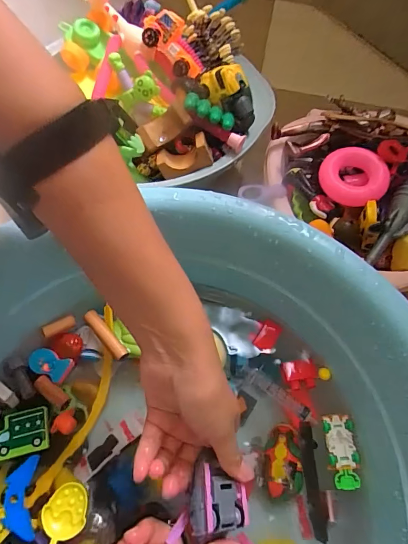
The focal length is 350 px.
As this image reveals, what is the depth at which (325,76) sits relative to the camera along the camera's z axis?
75.0cm

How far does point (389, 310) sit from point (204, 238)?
16.9cm

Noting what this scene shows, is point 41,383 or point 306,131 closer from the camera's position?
point 41,383

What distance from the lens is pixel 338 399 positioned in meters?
0.360

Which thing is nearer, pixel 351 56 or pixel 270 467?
pixel 270 467

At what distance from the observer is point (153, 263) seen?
8.70 inches

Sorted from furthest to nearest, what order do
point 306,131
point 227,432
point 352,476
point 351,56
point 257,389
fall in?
point 351,56 → point 306,131 → point 257,389 → point 352,476 → point 227,432

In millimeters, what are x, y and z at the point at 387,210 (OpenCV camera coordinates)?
(205, -68, 393)

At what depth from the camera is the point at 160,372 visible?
0.811 ft

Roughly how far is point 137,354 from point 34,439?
4.43 inches

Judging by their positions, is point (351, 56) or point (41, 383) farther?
point (351, 56)

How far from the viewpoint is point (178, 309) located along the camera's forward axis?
0.755ft

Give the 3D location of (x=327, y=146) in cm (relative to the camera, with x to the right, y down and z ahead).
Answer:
(15.8, -16.1, 45.3)

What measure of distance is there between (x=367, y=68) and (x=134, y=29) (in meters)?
0.533

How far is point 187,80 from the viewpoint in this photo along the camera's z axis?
429 mm

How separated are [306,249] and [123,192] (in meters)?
0.167

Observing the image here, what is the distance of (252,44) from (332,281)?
2.408 ft

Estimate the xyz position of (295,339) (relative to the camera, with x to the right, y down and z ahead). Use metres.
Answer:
(0.094, 0.069, 0.365)

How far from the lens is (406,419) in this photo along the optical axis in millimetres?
278

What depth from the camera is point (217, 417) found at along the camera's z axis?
242 mm

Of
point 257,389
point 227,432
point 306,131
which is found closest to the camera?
point 227,432

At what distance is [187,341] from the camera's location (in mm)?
234

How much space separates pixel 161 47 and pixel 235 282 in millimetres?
299
